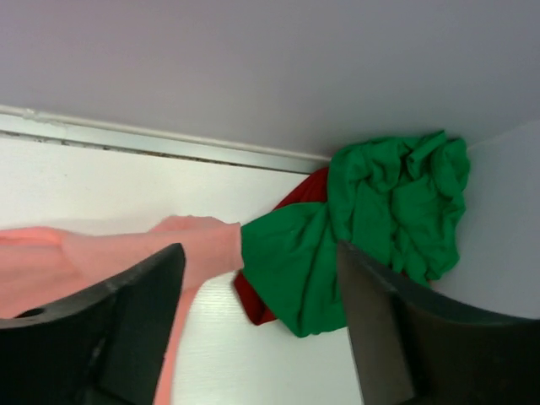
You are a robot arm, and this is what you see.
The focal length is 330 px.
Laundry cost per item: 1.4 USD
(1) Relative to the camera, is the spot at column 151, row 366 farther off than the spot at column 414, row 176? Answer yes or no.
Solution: No.
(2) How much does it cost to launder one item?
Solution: Laundering one item costs 1.4 USD.
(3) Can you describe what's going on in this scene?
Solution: A black gripper is held over a white surface where several pieces of fabric are lying. There is a crumpled green cloth with some dark red fabric beneath it, and a pink cloth beside them. Plain greyish walls rise behind and to the side.
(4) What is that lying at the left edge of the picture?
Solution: It's a piece of soft fabric in a salmon-pink colour.
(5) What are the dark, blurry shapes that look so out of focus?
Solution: They look like the two black fingers of the gripper, close to the camera.
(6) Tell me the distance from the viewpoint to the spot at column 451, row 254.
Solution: 46.6 centimetres.
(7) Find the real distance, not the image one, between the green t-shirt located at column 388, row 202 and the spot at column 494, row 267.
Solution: 15.3 centimetres.
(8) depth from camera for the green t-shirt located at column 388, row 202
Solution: 46.7 centimetres.
